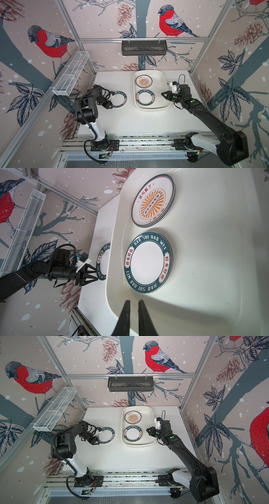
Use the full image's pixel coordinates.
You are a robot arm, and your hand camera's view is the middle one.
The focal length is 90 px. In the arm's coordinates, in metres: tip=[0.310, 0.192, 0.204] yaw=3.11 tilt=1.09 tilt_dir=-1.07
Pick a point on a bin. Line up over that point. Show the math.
Bin: pixel (204, 240)
Spot straight below the gripper: (189, 297)
Error right in the image: about 0.056 m
Error up in the image: about 0.113 m
Image right, in the arm's axes = (cos(yaw), sin(yaw)) = (cos(3.11), sin(3.11)) = (-1.000, 0.032)
Image up, in the arm's axes = (-sin(yaw), cos(yaw)) = (-0.032, -1.000)
Move = error right * image right + error up * image up = 0.056 * (-1.000, 0.032) + 0.113 * (-0.032, -1.000) = (-0.060, -0.111) m
Target = tip + move = (0.310, 0.192) + (-0.060, -0.111) = (0.250, 0.081) m
Distance to move = sqrt((-0.060)^2 + (-0.111)^2) = 0.126 m
Lined up already (within 0.02 m)? 0.126 >= 0.02, so no
